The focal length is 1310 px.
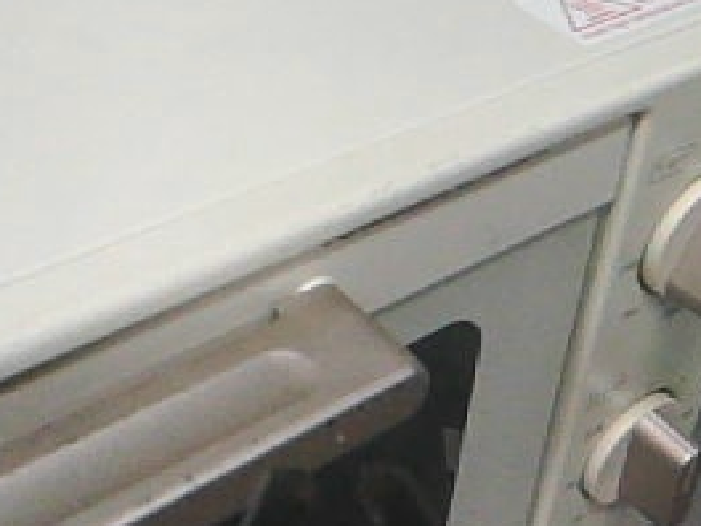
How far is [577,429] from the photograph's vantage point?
0.333 meters

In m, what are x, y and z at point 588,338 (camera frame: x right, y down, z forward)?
(0.056, 0.018, 0.311)

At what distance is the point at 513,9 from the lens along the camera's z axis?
28.8cm

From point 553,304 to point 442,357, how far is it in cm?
3.4

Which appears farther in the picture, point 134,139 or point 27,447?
point 134,139

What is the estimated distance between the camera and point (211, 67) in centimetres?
25.8

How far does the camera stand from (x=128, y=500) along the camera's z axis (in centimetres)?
18.4

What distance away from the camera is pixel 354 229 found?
22.8 cm

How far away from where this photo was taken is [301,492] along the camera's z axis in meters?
0.106

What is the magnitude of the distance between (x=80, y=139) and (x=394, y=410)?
75mm

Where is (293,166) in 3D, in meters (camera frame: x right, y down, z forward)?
(-0.010, -0.017, 0.233)

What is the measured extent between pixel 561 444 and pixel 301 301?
0.131 m

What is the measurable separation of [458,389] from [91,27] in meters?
0.110

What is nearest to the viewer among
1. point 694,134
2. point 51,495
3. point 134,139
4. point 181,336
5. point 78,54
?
point 51,495

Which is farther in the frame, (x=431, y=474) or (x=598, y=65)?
(x=431, y=474)

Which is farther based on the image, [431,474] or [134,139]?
[431,474]

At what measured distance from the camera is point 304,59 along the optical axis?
0.263 m

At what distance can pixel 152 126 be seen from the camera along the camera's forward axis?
0.239 metres

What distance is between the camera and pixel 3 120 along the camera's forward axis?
0.777 feet

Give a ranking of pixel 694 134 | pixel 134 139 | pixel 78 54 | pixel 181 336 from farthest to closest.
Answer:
pixel 694 134 → pixel 78 54 → pixel 134 139 → pixel 181 336

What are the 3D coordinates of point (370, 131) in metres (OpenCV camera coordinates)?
(0.004, -0.025, 0.245)
